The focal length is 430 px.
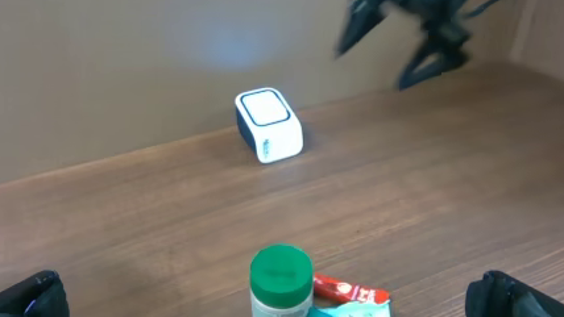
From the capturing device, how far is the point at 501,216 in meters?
0.621

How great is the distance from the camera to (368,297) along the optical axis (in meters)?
0.494

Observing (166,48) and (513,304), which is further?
(166,48)

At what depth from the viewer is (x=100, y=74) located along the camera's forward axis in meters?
0.690

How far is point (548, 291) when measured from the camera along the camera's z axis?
0.512 m

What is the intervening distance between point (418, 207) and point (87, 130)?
0.557m

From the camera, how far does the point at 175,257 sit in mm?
565

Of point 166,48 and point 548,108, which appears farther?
point 548,108

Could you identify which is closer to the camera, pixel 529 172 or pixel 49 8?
pixel 49 8

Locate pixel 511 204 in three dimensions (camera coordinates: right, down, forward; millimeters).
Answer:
(340, 68, 639)

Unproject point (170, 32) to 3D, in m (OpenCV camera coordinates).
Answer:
(-0.187, -0.212, 0.705)

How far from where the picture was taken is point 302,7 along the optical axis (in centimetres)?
78.9

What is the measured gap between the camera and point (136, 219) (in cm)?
62.7

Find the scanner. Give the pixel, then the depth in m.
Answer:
(269, 124), 0.727 m

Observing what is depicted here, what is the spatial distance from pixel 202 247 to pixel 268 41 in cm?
41.0

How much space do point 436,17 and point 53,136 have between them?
0.616 m

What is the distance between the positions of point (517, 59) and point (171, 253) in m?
1.000

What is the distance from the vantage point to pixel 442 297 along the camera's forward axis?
0.507 m
